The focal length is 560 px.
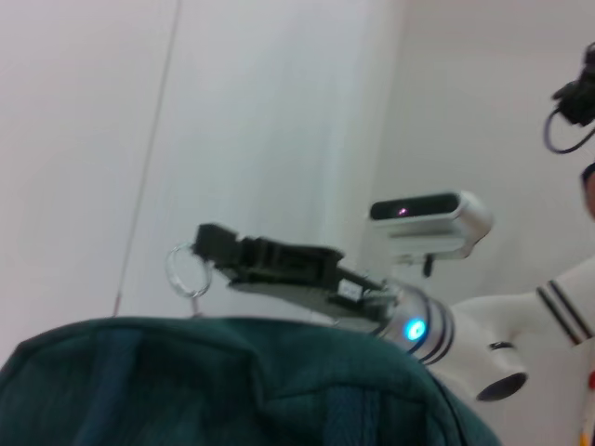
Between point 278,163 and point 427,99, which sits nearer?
point 278,163

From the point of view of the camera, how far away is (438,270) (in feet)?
4.46

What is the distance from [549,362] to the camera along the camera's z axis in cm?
131.0

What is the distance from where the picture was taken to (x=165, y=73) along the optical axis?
66.6cm

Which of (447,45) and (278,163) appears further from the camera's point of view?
(447,45)

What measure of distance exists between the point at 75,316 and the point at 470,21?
1.23 metres

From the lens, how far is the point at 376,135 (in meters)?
1.44

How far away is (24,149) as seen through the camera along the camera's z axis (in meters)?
0.51

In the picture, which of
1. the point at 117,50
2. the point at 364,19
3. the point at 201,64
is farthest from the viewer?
the point at 364,19

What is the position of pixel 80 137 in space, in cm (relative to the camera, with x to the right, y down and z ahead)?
(-21.0, -8.7, 56.7)

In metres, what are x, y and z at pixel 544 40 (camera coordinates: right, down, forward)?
(0.600, -0.440, 1.358)

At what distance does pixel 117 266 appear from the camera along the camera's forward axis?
0.65 meters

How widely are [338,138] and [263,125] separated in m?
0.35

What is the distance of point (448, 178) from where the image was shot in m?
1.39

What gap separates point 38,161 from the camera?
0.53m

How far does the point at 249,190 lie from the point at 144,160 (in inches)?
10.34

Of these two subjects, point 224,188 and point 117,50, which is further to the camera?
point 224,188

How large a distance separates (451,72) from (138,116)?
100.8 cm

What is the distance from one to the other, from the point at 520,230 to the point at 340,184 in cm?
43.4

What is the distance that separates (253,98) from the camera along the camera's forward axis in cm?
86.1

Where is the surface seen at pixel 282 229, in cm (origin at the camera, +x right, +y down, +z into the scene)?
(-1.7, 0.8, 104.3)

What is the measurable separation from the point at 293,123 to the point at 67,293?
1.757 feet

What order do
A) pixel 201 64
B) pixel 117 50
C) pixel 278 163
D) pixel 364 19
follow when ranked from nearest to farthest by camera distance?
pixel 117 50 → pixel 201 64 → pixel 278 163 → pixel 364 19
